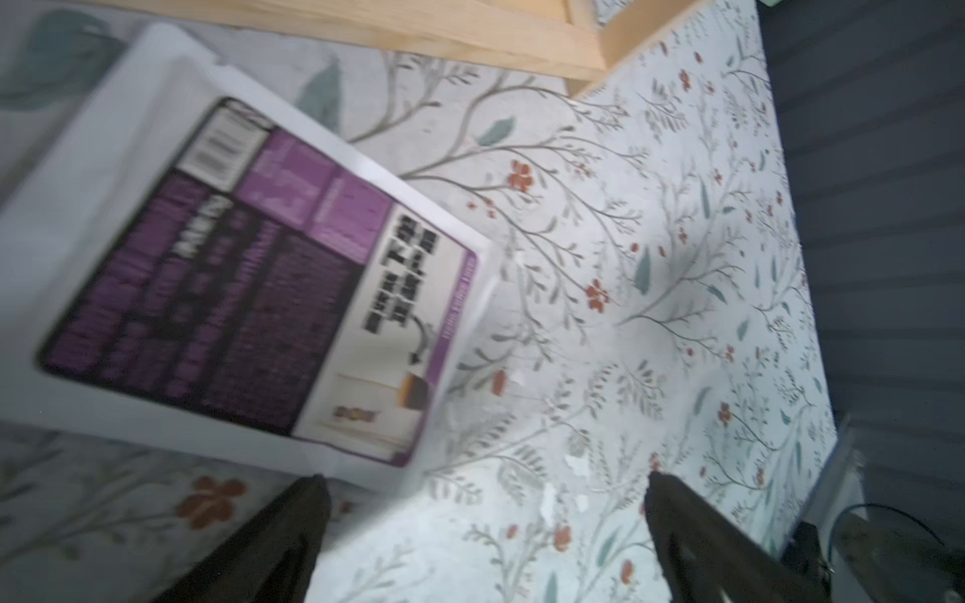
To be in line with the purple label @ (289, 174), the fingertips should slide 63 millimeters left.
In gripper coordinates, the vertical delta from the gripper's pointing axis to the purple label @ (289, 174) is 73 millimeters up.
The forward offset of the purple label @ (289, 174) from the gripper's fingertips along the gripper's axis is 54 millimeters.
